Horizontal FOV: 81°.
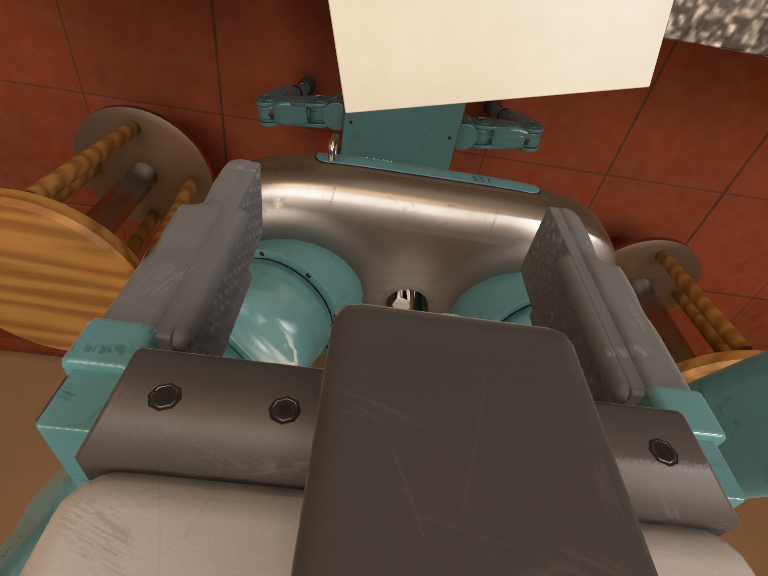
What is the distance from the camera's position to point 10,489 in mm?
1688

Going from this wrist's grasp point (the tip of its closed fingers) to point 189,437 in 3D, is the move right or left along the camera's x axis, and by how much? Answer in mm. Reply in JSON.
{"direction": "left", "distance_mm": 33}

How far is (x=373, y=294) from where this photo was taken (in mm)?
532

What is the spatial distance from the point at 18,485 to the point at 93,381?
7.294 feet

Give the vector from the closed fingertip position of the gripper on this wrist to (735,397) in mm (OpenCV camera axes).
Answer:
(198, 87, 105)

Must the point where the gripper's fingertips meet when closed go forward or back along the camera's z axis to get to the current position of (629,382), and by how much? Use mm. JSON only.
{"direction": "back", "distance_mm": 59}

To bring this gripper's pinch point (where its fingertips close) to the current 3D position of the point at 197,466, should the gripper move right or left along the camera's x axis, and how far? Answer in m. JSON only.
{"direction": "left", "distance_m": 0.031}

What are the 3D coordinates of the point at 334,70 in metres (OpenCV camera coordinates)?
(-0.137, -0.602, 1.246)

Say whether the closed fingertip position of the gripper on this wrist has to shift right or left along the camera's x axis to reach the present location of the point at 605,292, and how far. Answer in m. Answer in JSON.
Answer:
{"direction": "right", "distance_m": 0.052}

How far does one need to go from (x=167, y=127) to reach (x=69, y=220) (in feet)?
1.510

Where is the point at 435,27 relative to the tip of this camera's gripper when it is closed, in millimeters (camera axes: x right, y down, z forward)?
(35, -182, 198)

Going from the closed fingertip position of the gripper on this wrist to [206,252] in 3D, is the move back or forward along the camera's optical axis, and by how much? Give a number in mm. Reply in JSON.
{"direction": "back", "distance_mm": 49}

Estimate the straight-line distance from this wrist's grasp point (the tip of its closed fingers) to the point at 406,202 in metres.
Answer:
0.313

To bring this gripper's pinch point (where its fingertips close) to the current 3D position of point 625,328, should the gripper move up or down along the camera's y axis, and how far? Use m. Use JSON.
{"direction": "down", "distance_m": 0.034}

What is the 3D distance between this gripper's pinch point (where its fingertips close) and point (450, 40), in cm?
27.3

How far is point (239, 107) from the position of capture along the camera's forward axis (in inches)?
52.07

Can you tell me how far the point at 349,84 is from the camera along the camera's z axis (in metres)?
0.386

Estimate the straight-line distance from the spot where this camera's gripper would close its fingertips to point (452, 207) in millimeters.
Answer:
322

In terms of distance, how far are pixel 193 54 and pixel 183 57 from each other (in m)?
0.031

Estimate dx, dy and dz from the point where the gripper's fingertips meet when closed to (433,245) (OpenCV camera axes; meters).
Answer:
(0.048, -0.022, 0.329)
